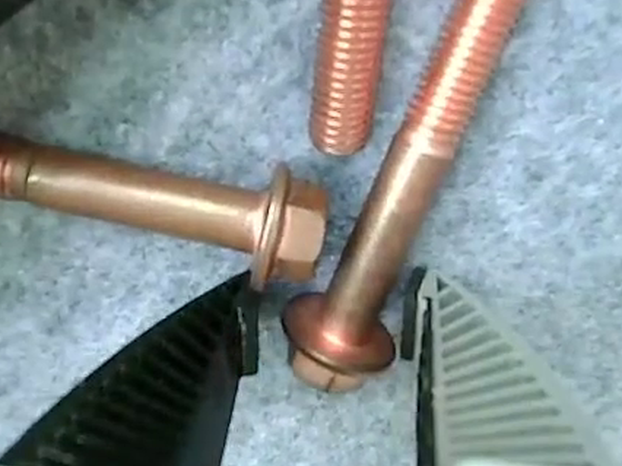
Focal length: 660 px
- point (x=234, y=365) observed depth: 0.116 meters
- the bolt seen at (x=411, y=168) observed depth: 0.103 meters
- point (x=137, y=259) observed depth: 0.117 meters
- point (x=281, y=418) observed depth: 0.140 meters
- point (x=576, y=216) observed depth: 0.114 meters
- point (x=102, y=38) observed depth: 0.095 meters
